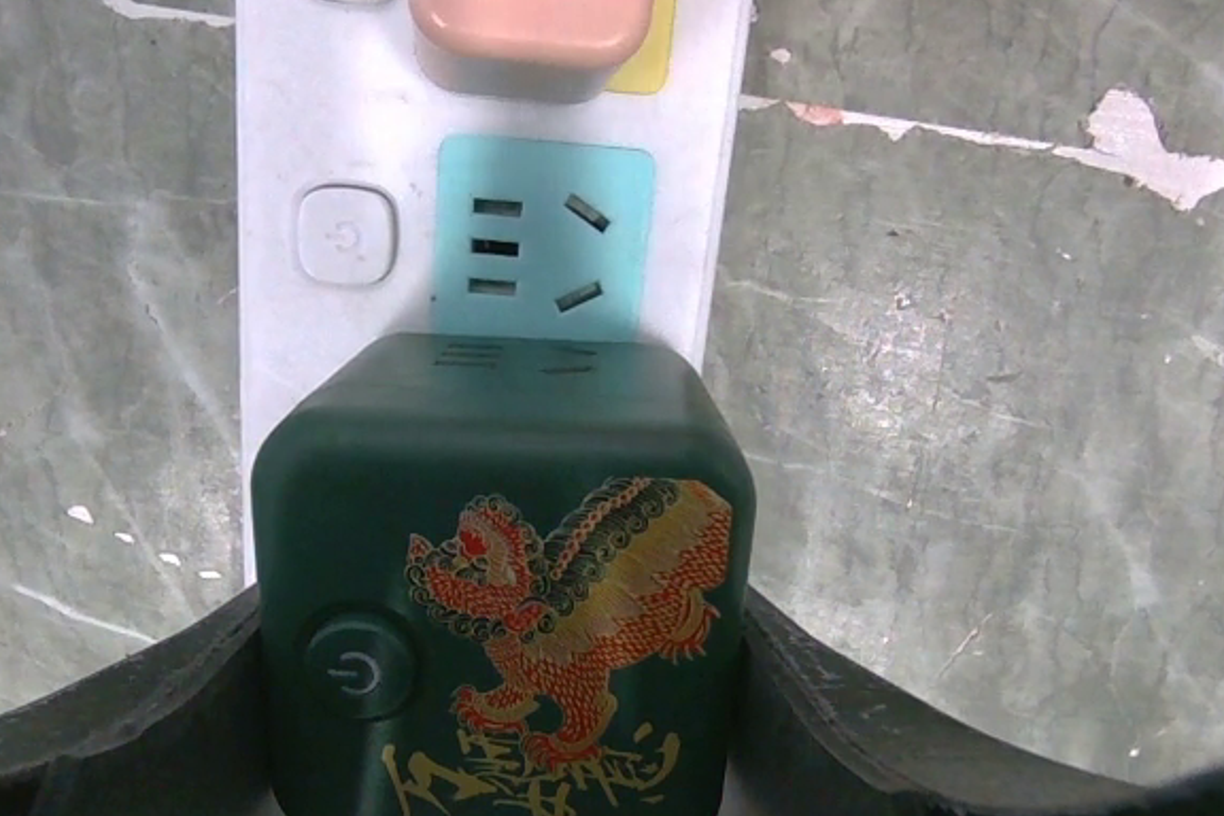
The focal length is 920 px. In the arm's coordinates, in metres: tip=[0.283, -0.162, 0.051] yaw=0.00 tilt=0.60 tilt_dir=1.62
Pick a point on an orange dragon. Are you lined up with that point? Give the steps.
Orange dragon: at (576, 602)
Where the gripper would land if lowered vertically: (514, 578)
Offset right in the image ≈ 0.010 m
Offset up in the image ≈ 0.017 m, ignoring height (the point only appears below the landing spot because of the viewpoint)
Image right, in the arm's axes = (cos(yaw), sin(yaw)) = (cos(0.00), sin(0.00)) = (1.000, 0.000)
Image up, in the arm's axes = (-sin(yaw), cos(yaw)) = (0.000, 1.000)
Move = offset right × image right + offset up × image up = 0.010 × (1.000, 0.000) + 0.017 × (0.000, 1.000) = (0.010, 0.017) m
Goal = tip + move = (0.283, -0.162) + (0.010, 0.017) = (0.293, -0.145) m
Length of the move = √(0.010² + 0.017²) = 0.01972 m
Lined up (within 0.02 m)? 0.01972 < 0.02, so yes
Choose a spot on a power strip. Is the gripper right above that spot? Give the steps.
Power strip: at (345, 115)
Where the gripper would land if lowered vertically: (514, 578)
Offset right in the image ≈ -0.028 m
Offset up in the image ≈ 0.071 m
Image right, in the arm's axes = (cos(yaw), sin(yaw)) = (cos(0.00), sin(0.00)) = (1.000, 0.000)
Image up, in the arm's axes = (-sin(yaw), cos(yaw)) = (0.000, 1.000)
Move = offset right × image right + offset up × image up = -0.028 × (1.000, 0.000) + 0.071 × (0.000, 1.000) = (-0.028, 0.071) m
Goal = tip + move = (0.283, -0.162) + (-0.028, 0.071) = (0.255, -0.091) m
Length of the move = √((-0.028)² + 0.071²) = 0.076 m
Lined up (within 0.02 m)? 0.076 ≥ 0.02, so no
